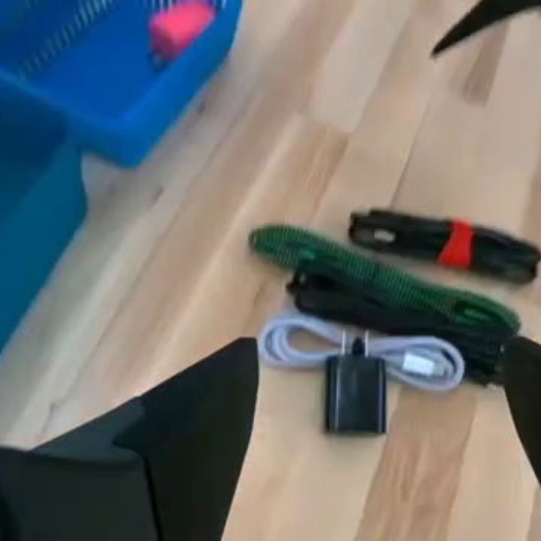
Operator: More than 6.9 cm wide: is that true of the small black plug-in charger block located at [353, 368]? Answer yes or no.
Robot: No.
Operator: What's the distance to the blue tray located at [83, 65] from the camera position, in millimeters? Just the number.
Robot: 328
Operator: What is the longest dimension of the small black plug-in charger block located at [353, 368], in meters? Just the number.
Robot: 0.051
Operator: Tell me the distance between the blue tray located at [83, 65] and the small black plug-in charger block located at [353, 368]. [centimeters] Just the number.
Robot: 27.5
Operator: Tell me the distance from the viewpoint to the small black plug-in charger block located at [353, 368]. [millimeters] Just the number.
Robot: 250
